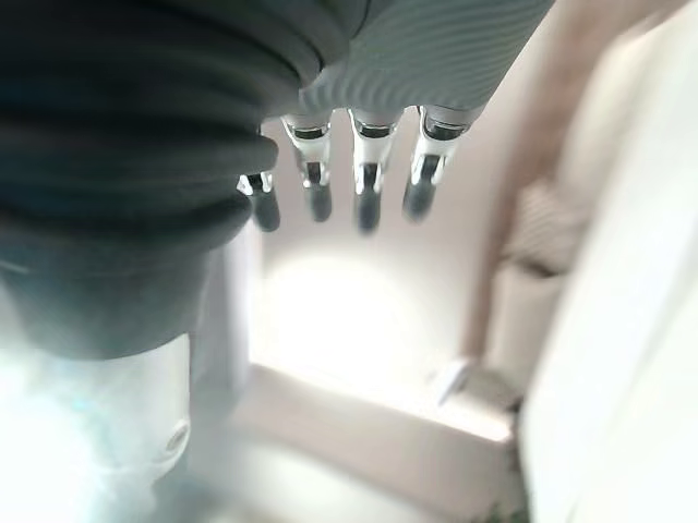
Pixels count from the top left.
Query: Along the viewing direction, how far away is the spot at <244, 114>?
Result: About 2.5 inches
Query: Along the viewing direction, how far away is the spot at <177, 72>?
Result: About 2.0 inches
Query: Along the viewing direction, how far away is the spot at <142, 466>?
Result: About 3.0 inches
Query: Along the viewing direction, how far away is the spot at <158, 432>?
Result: About 3.0 inches
